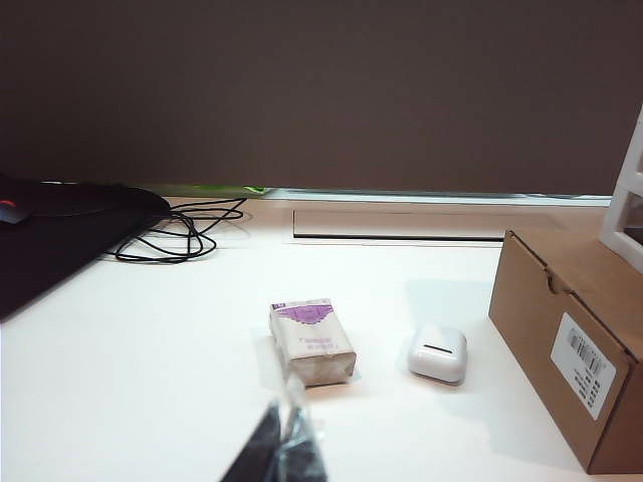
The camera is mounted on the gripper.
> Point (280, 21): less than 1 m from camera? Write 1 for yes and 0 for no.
1
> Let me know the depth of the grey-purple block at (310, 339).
The grey-purple block at (310, 339) sits about 0.350 m away.
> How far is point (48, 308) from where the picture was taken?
Maybe 0.426 m.
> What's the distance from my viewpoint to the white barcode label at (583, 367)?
The white barcode label at (583, 367) sits about 0.297 m away.
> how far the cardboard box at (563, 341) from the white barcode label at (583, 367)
About 0.025 m.
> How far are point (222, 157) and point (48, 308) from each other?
Estimated: 0.306 m.
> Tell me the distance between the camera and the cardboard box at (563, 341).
Around 0.319 m.
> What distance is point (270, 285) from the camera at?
0.476 m.
